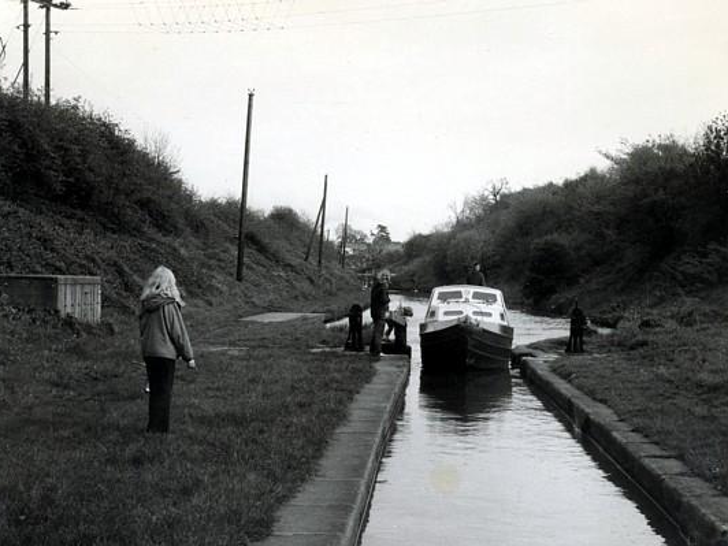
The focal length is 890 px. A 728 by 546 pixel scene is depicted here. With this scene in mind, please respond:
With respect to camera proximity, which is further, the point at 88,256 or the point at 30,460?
the point at 88,256

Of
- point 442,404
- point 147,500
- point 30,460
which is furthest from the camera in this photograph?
point 442,404

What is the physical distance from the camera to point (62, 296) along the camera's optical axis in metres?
16.6

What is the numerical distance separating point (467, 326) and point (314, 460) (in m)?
11.4

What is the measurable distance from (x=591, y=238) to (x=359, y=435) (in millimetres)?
49675

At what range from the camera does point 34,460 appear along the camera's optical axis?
7409 mm

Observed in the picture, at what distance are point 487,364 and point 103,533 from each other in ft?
49.0

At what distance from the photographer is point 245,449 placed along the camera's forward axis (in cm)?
813

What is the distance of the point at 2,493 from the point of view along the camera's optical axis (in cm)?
638

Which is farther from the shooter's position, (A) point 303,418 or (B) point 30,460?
(A) point 303,418

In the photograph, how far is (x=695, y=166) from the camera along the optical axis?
3942 centimetres

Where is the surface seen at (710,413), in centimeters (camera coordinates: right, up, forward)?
(419, -170, 1075)

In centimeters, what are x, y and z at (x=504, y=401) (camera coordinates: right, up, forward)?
(236, -216, 1501)

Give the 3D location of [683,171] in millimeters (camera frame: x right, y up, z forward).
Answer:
(14721, 4665, 41010)

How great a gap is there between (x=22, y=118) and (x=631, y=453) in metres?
20.9

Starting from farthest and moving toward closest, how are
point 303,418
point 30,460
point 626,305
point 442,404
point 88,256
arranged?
point 626,305
point 88,256
point 442,404
point 303,418
point 30,460

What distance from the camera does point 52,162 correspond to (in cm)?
2564

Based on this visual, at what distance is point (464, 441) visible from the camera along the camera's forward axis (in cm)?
1106

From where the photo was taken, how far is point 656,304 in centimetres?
3527

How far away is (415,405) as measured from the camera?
14257 millimetres

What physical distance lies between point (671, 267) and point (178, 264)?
21271mm

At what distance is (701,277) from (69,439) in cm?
3057

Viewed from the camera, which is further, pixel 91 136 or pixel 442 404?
pixel 91 136
